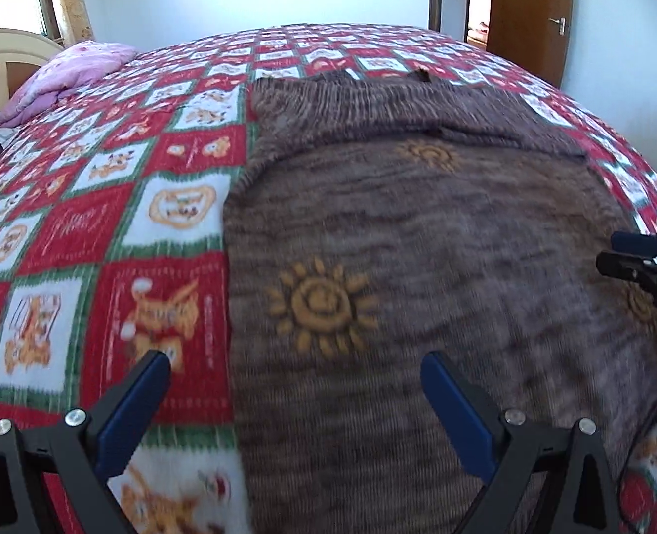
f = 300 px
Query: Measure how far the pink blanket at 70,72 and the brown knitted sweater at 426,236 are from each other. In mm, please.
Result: Around 1202 mm, point to point.
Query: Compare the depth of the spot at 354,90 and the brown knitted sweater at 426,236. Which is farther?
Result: It's the spot at 354,90.
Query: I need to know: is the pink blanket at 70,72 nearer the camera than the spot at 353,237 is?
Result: No
